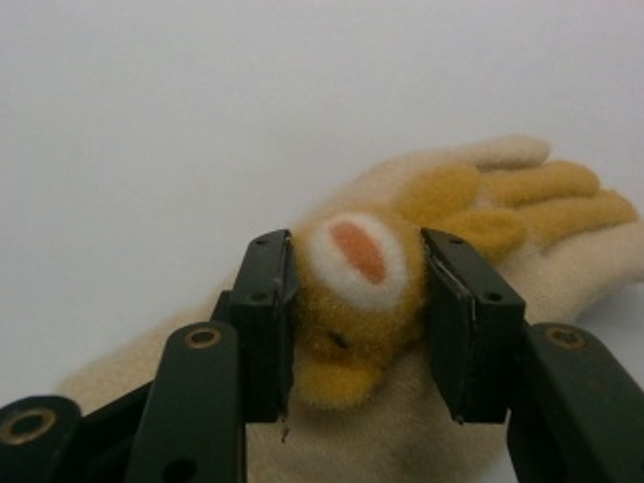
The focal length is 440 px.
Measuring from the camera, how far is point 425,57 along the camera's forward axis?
0.243 meters

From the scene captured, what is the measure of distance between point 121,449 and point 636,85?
29.0 cm

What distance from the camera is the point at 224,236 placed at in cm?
18.4

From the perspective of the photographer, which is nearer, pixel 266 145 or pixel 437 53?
pixel 266 145

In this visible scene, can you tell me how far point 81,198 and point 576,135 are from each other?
237 millimetres

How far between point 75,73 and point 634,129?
291 millimetres

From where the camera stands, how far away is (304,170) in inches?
7.91

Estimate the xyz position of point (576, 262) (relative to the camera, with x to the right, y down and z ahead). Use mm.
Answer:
(74, 6, 127)

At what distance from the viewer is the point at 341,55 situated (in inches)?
9.39

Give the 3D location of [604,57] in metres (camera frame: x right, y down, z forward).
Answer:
(0.161, -0.105, 0.249)

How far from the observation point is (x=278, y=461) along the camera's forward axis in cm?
11.1

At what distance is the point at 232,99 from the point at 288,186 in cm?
6.1

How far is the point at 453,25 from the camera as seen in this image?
260mm

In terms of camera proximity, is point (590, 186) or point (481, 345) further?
point (590, 186)

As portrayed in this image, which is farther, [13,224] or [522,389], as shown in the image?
[13,224]

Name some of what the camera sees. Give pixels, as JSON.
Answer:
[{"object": "cream knitted glove", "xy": [506, 262]}]

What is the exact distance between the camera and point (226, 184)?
19.7cm

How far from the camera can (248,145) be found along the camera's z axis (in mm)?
207
